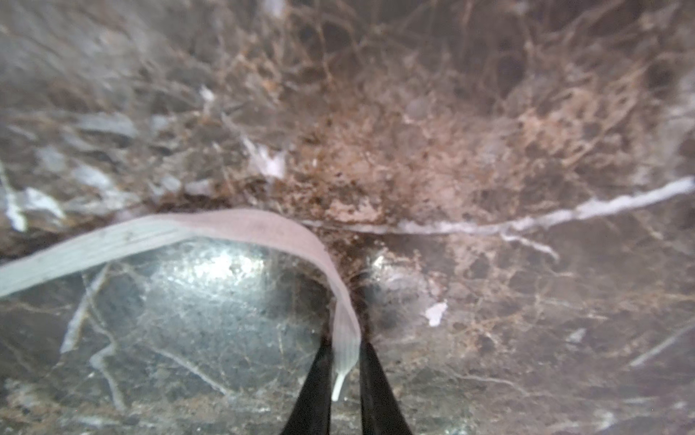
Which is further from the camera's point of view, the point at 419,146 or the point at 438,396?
the point at 438,396

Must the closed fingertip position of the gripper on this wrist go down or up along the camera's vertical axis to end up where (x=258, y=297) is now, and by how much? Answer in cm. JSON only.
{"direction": "up", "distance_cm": 2.5}

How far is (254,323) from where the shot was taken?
0.087 metres

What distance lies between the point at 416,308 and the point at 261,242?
0.195 feet

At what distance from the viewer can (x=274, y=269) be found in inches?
3.07

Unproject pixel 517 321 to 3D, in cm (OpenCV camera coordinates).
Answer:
(6.9, 3.9, 9.8)

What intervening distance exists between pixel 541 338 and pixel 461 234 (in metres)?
0.068

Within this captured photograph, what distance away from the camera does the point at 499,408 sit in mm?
125

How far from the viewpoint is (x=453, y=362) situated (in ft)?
0.345

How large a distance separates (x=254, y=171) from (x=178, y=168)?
1.9 cm

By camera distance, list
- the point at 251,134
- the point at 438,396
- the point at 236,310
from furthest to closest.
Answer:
1. the point at 438,396
2. the point at 236,310
3. the point at 251,134

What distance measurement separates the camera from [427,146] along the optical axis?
0.065 metres

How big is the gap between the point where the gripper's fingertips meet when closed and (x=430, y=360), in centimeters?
3.9

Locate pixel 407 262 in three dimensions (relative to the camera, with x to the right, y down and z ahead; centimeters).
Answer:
(2.0, 1.4, 8.1)

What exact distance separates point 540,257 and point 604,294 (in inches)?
1.50

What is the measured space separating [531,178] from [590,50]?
3.0 cm

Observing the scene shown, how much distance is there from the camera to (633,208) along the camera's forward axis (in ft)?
0.259

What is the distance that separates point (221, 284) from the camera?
79 mm

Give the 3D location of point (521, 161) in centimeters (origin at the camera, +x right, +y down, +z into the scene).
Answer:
(5.0, -1.5, 6.9)

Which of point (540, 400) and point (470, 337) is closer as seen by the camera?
point (470, 337)

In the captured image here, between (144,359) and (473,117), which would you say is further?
(144,359)

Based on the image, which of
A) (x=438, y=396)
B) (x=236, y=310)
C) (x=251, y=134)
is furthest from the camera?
(x=438, y=396)

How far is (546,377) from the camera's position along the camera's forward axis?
11.6 centimetres

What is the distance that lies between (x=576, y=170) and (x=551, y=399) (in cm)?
12.0

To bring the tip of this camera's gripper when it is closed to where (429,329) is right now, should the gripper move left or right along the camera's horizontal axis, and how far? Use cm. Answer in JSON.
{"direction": "right", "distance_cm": 3.4}

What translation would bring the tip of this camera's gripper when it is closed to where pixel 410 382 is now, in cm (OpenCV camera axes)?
(3.0, 1.8, 1.5)

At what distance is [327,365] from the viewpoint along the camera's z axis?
0.260ft
